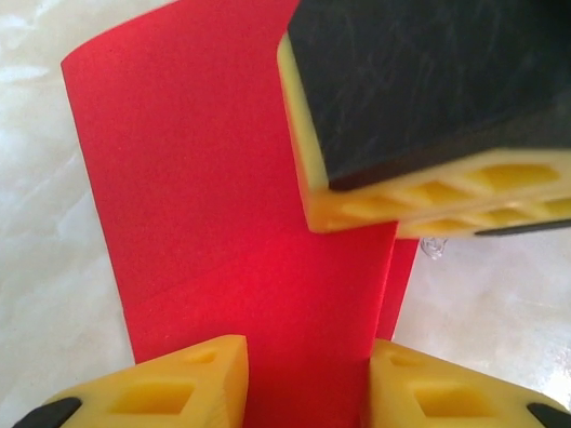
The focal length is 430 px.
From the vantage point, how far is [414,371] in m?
0.074

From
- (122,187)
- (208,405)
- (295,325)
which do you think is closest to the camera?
(208,405)

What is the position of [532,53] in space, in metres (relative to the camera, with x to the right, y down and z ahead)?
(0.024, -0.015, 0.039)

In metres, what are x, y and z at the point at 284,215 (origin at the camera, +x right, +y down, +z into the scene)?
(0.000, 0.000, 0.120)

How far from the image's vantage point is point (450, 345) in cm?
11.3

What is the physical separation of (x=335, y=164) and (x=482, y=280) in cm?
8.1

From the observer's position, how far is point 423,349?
11.3cm

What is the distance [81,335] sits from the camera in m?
0.113

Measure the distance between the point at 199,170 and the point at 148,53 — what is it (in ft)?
0.168

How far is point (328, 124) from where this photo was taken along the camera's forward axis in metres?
0.064

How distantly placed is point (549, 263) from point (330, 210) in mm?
87

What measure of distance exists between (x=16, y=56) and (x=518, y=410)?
0.179 meters

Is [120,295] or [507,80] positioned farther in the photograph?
[120,295]

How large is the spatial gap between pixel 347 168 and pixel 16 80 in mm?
139

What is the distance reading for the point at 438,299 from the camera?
0.118 meters

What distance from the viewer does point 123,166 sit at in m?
0.130

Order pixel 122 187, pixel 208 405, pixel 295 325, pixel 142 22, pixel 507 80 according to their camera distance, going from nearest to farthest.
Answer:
1. pixel 507 80
2. pixel 208 405
3. pixel 295 325
4. pixel 122 187
5. pixel 142 22

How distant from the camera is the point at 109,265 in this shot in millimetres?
121

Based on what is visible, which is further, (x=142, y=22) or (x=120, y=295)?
(x=142, y=22)

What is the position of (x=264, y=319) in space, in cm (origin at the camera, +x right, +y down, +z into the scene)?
(-0.5, 2.6, 10.7)

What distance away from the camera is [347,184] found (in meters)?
0.063

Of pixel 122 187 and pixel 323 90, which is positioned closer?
pixel 323 90
